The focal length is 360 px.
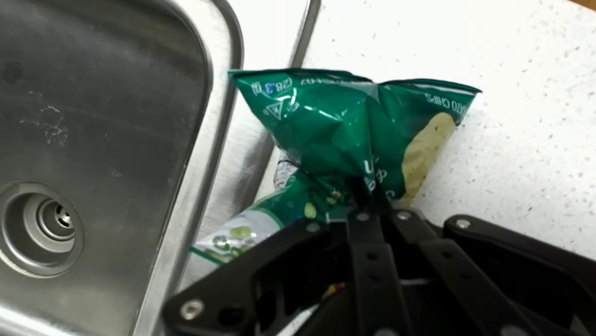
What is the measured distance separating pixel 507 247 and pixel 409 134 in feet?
0.207

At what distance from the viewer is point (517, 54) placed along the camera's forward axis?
207 mm

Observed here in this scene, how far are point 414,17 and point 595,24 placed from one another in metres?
0.099

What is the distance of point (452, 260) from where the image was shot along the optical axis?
9.3 cm

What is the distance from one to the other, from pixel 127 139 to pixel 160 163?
0.137 feet

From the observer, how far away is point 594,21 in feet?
0.656

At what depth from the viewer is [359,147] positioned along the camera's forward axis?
144 mm

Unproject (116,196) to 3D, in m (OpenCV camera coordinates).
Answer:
(-0.196, 0.031, 0.389)

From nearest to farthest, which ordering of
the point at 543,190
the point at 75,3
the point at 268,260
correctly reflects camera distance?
the point at 268,260
the point at 543,190
the point at 75,3

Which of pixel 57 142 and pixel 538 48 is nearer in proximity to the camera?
pixel 538 48

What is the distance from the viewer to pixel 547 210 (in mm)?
228

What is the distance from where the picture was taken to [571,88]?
20.9 centimetres

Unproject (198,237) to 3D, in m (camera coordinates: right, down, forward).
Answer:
(-0.069, 0.048, 0.248)

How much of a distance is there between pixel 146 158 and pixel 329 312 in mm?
337

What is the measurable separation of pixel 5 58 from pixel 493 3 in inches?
17.19

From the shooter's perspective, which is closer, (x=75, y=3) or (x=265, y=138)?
(x=265, y=138)

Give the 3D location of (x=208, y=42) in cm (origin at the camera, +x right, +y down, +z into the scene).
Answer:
(-5.5, -7.8, 22.1)

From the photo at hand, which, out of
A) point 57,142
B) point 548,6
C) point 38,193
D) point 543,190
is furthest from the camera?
point 38,193

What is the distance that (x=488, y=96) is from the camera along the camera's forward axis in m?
0.214

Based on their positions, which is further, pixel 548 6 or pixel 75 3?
pixel 75 3

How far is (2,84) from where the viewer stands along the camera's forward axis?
1.212ft

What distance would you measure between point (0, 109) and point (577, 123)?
1.662ft

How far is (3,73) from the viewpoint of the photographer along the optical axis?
14.42 inches
